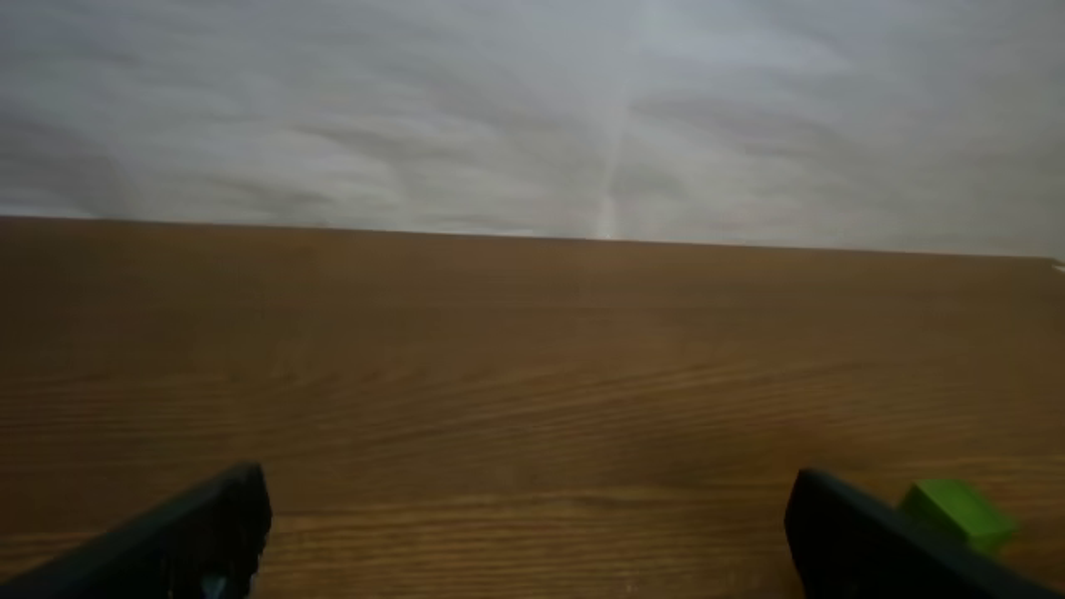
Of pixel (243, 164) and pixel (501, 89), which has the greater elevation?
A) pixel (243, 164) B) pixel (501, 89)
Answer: B) pixel (501, 89)
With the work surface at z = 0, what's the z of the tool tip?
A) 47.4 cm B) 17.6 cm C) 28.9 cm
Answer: B) 17.6 cm
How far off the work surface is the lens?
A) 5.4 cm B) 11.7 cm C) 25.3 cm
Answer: C) 25.3 cm
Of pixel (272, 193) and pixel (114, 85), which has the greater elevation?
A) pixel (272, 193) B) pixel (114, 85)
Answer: B) pixel (114, 85)
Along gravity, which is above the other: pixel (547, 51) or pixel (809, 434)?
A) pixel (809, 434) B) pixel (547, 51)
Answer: B) pixel (547, 51)
